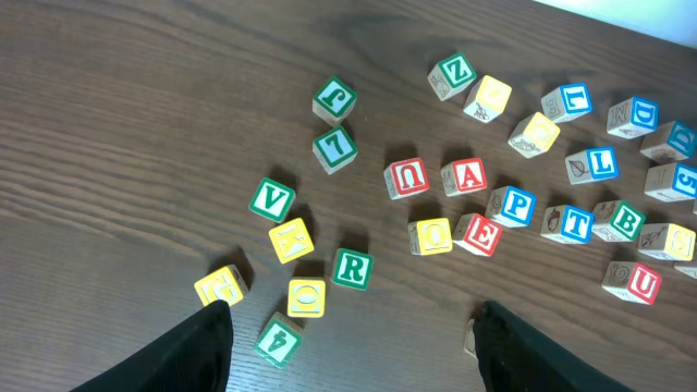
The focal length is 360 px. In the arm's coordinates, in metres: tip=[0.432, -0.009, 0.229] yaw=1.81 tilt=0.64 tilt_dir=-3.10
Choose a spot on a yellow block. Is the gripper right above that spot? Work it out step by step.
Yellow block: at (291, 240)
Spot straight below the gripper: (313, 275)
Offset right in the image ≈ -0.021 m
Offset up in the image ≈ 0.030 m
Image right, in the arm's axes = (cos(yaw), sin(yaw)) = (cos(1.81), sin(1.81)) = (-0.237, 0.972)
Image up, in the arm's axes = (-sin(yaw), cos(yaw)) = (-0.972, -0.237)
Move = offset right * image right + offset up * image up = -0.021 * (-0.237, 0.972) + 0.030 * (-0.972, -0.237) = (-0.024, -0.028) m
Goal = tip + move = (0.432, -0.009) + (-0.024, -0.028) = (0.408, -0.037) m
Distance to move = sqrt((-0.024)^2 + (-0.028)^2) = 0.037 m
Lined up (within 0.02 m)? 0.037 >= 0.02, so no
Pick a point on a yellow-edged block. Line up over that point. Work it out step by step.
Yellow-edged block: at (221, 286)
Spot straight below the gripper: (313, 275)
Offset right in the image ≈ -0.075 m
Offset up in the image ≈ -0.008 m
Image right, in the arm's axes = (cos(yaw), sin(yaw)) = (cos(1.81), sin(1.81)) = (-0.237, 0.972)
Image up, in the arm's axes = (-sin(yaw), cos(yaw)) = (-0.972, -0.237)
Move = offset right * image right + offset up * image up = -0.075 * (-0.237, 0.972) + (-0.008) * (-0.972, -0.237) = (0.026, -0.071) m
Goal = tip + move = (0.432, -0.009) + (0.026, -0.071) = (0.458, -0.080) m
Distance to move = sqrt(0.026^2 + (-0.071)^2) = 0.076 m
Lined up already (within 0.02 m)? 0.076 >= 0.02, so no
